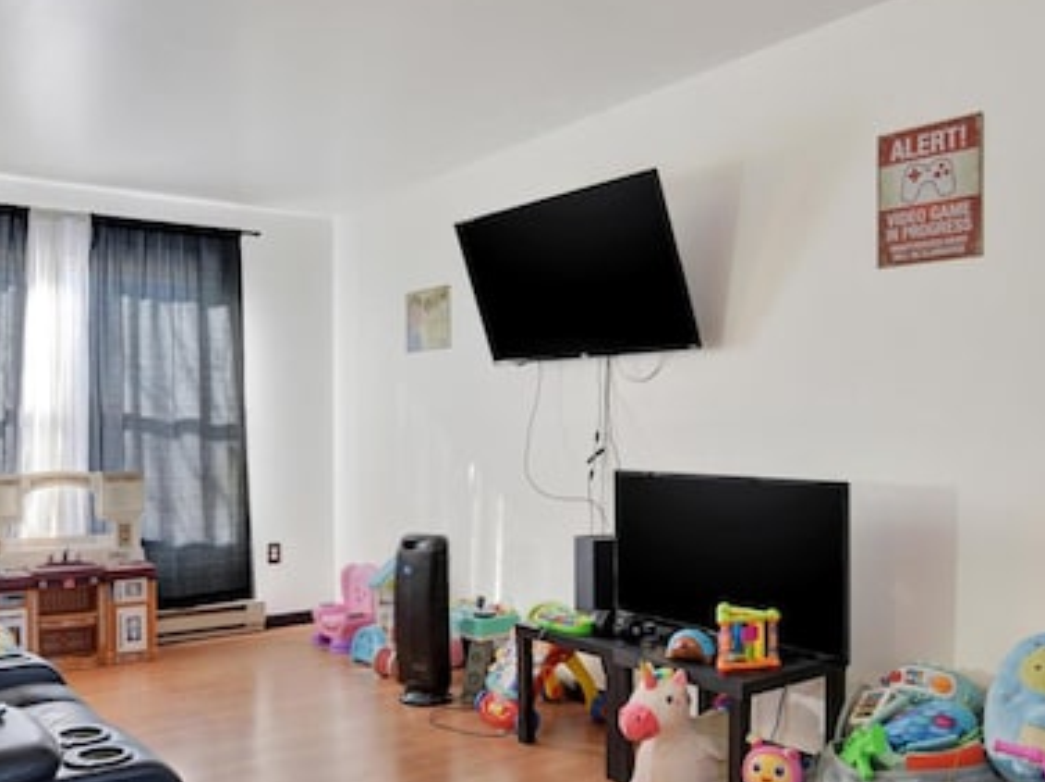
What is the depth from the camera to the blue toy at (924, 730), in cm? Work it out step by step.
Edge pixels: (885, 739), (979, 717)
Physical size parallel to the image plane ≈ 25.6 cm
Apparent size = √((979 - 885)² + (739 - 717)²) = 97 px
Focal length ≈ 960 px
Depth = focal length × physical size / apparent size = 960 × 25.6 / 97 = 253.4 cm
